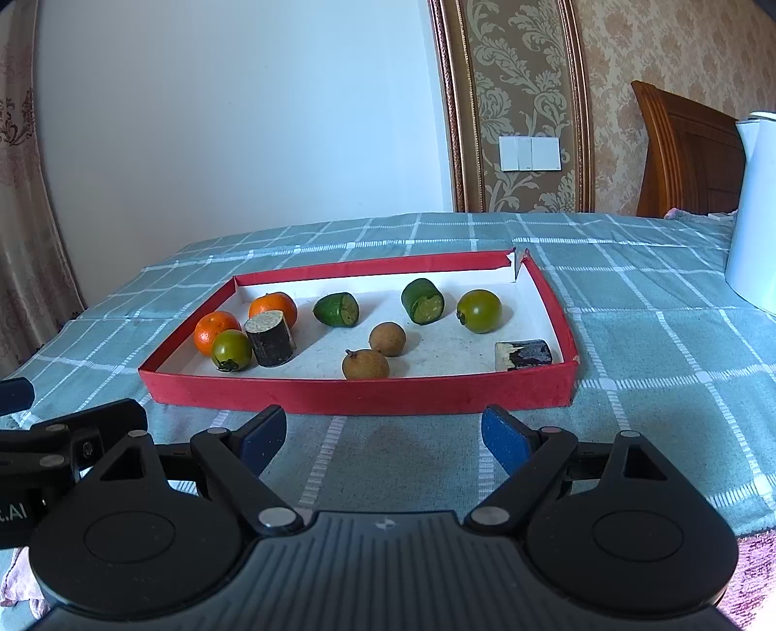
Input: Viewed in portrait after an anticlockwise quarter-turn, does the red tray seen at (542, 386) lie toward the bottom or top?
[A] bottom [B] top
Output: [B]
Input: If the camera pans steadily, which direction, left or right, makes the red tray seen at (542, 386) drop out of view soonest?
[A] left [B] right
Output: [A]
